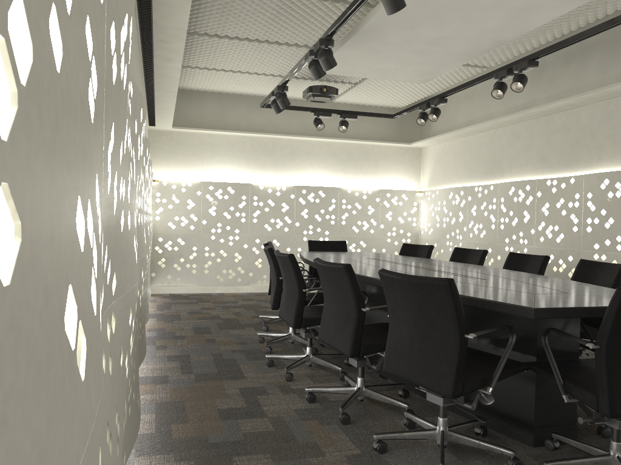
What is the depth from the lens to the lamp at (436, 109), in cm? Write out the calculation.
Edges: (444, 97), (431, 121)
Actual span across the view ~ 24.4 cm
Span in the image = sqrt((444 - 431)**2 + (121 - 97)**2) = 27 px
Focal length ~ 540 px
Depth = focal length * actual span / span in the image = 540 * 24.4 / 27 = 488.0 cm
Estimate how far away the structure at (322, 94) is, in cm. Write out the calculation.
Edges: (302, 93), (338, 93)
Actual span across the view ~ 38.3 cm
Span in the image = 338 - 302 = 36 px
Depth = focal length * actual span / span in the image = 540 * 38.3 / 36 = 574.5 cm
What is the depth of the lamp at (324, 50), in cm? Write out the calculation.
Edges: (319, 38), (333, 67)
Actual span across the view ~ 20.0 cm
Span in the image = sqrt((333 - 319)**2 + (67 - 38)**2) = 32 px
Depth = focal length * actual span / span in the image = 540 * 20.0 / 32 = 337.5 cm
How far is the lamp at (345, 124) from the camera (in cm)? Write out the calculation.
Edges: (339, 115), (357, 115)
Actual span across the view ~ 19.2 cm
Span in the image = 357 - 339 = 18 px
Depth = focal length * actual span / span in the image = 540 * 19.2 / 18 = 576.0 cm
